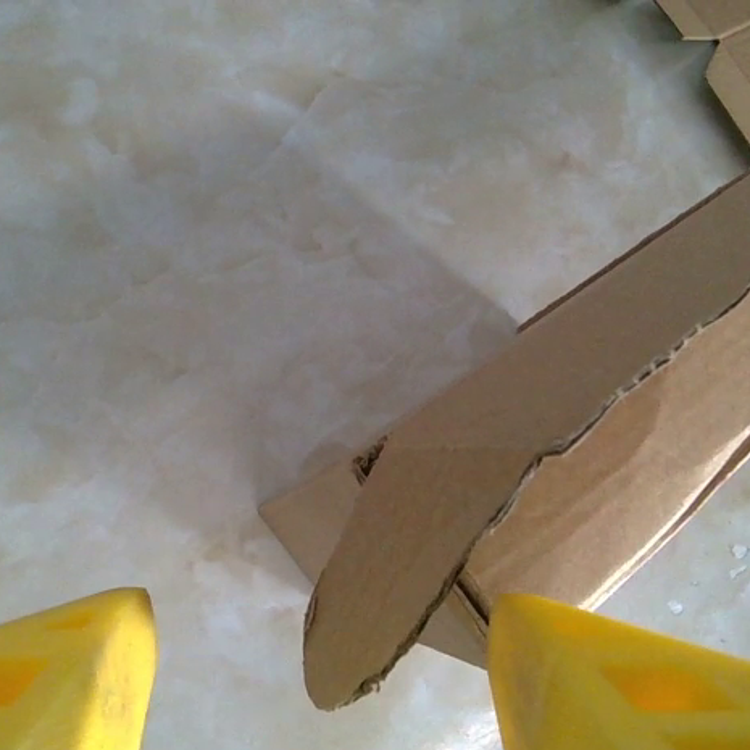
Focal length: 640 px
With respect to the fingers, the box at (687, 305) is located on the right.
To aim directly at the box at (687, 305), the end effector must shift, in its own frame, up.
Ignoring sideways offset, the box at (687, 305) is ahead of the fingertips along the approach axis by 0.034 m.
